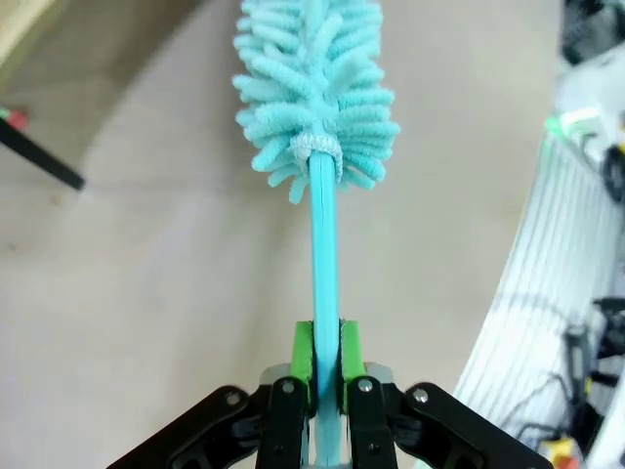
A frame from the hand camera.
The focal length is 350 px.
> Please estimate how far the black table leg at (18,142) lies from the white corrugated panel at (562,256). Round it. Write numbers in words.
Thirty-two inches.
